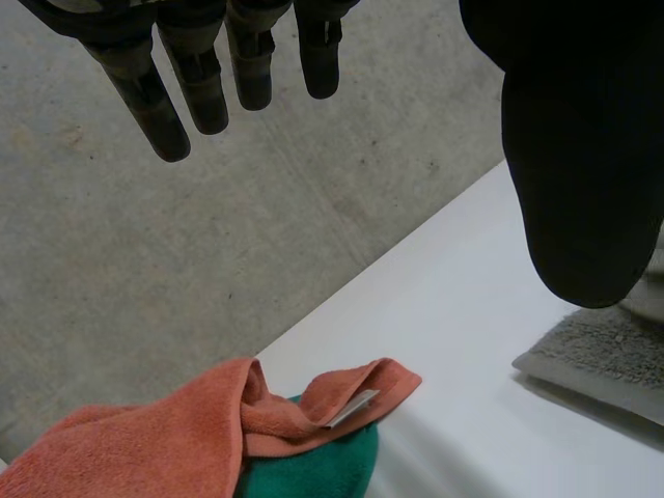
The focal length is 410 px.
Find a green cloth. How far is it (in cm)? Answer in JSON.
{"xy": [310, 471], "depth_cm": 26.9}
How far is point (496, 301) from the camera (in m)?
0.368
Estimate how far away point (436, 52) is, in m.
0.735
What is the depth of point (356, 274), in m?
0.698
